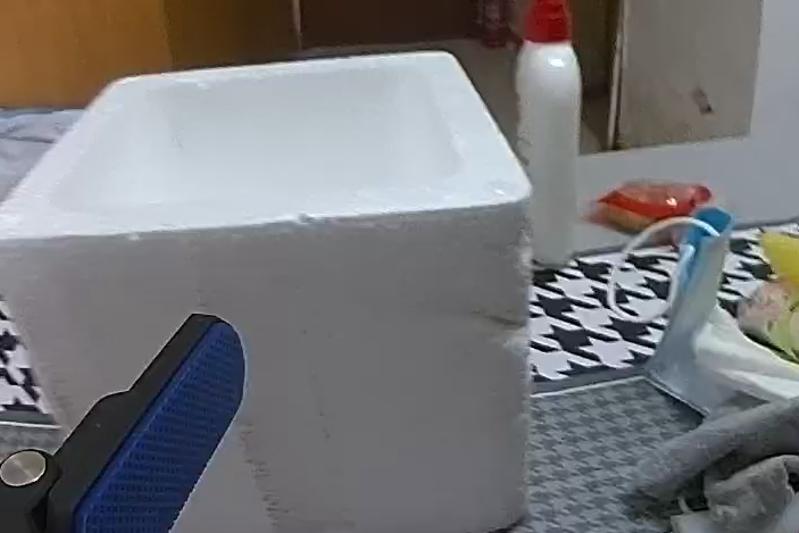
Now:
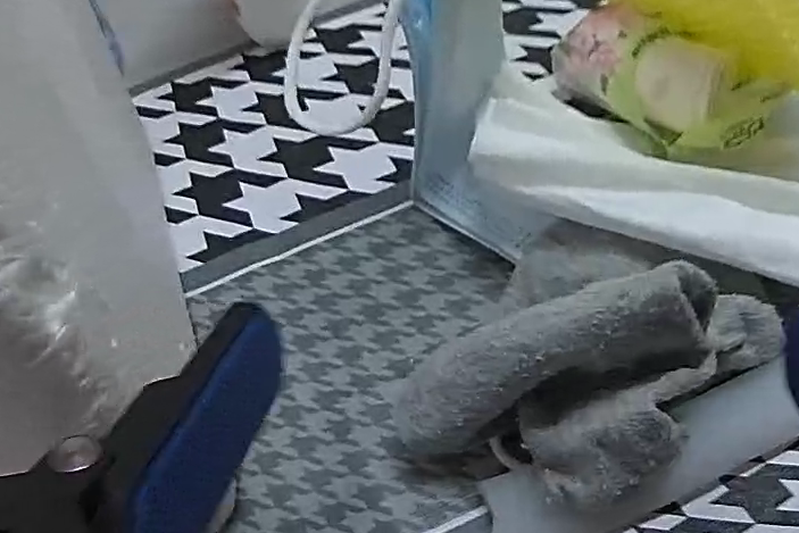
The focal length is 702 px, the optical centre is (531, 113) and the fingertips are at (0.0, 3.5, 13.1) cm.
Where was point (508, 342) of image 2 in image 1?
[702, 435]
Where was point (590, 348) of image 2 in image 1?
[752, 434]
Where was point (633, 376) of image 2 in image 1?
[772, 455]
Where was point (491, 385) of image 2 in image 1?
[693, 454]
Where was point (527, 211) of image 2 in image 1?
[719, 387]
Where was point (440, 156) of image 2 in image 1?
[668, 354]
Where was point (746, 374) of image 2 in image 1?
out of view
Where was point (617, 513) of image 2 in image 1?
out of view
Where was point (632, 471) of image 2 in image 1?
[764, 503]
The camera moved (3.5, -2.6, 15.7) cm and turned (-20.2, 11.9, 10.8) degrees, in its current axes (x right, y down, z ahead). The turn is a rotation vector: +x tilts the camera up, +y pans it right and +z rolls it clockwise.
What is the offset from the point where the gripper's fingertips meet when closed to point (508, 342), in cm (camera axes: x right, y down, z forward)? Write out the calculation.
Same point in image 1: (702, 435)
Lens distortion: too large to triangulate
Depth: about 13.2 cm
Right of the camera: about -0.4 cm
Down from the camera: about 4.5 cm
Offset = (right, down, depth) - fingertips = (-0.4, 4.5, 13.2) - (0.0, 3.5, 13.1) = (-0.4, 1.0, 0.1) cm
If I closed now, would that point be between the fingertips? maybe
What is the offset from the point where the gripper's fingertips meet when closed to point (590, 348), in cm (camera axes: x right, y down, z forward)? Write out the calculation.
Same point in image 1: (752, 434)
Lens distortion: too large to triangulate
Depth: about 12.8 cm
Right of the camera: about 1.1 cm
Down from the camera: about 4.5 cm
Offset = (right, down, depth) - fingertips = (1.1, 4.5, 12.8) - (0.0, 3.5, 13.1) = (1.1, 1.0, -0.3) cm
If I closed now, would that point be between the fingertips? yes
